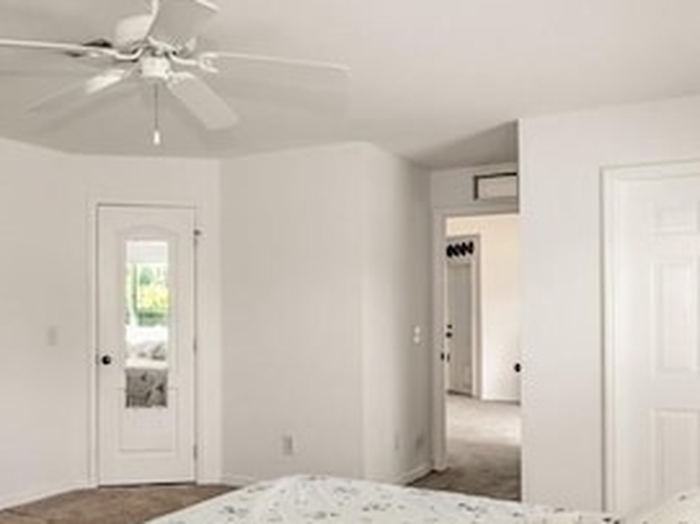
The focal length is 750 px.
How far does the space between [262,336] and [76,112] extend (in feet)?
6.84

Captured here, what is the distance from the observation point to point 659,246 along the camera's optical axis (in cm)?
440

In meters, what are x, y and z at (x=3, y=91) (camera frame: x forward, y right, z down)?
(3.63, -1.77, -0.88)

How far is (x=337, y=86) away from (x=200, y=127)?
3.63ft

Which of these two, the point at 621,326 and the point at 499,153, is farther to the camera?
the point at 499,153

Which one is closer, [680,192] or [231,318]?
[680,192]

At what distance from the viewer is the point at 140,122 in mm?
4345

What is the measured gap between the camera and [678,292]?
4.36 metres

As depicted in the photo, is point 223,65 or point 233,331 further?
point 233,331

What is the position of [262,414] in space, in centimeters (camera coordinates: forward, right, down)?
(529, -65, 109)

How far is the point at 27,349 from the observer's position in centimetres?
478

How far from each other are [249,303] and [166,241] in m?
0.76

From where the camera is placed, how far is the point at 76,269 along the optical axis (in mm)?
5143

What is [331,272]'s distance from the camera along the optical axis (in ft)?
16.9

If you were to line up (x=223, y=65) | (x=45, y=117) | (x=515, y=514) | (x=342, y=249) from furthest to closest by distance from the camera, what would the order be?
1. (x=342, y=249)
2. (x=45, y=117)
3. (x=223, y=65)
4. (x=515, y=514)

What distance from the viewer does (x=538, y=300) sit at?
4534 millimetres

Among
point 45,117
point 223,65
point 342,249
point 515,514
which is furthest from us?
point 342,249

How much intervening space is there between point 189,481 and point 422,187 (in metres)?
2.89

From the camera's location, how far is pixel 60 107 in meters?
3.93

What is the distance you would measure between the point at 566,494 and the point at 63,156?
12.8 ft

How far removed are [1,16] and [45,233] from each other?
8.34ft

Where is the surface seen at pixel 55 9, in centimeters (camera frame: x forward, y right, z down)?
(262, -107, -92)

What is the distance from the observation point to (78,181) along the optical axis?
203 inches
